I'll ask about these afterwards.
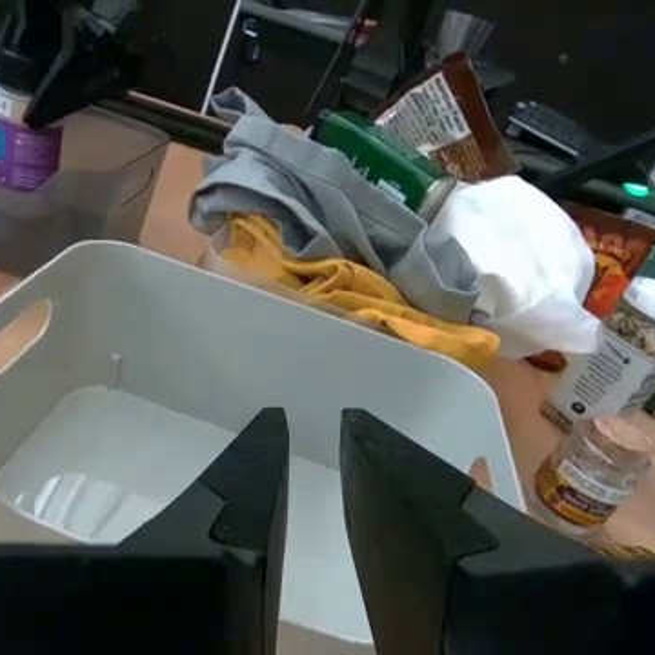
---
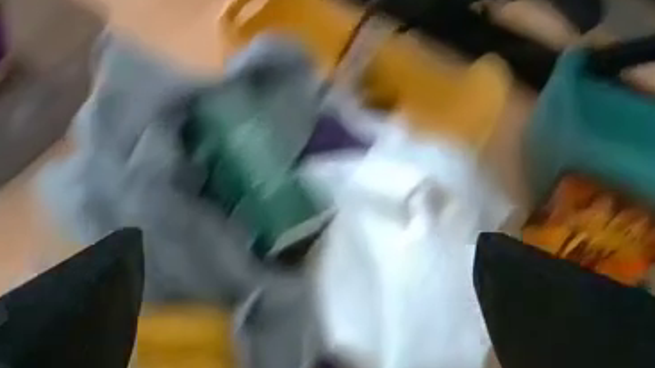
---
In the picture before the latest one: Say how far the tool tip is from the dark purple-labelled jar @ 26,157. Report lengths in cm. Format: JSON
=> {"value_cm": 37.6}
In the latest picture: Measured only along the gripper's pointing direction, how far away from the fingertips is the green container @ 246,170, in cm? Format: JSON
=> {"value_cm": 13.8}
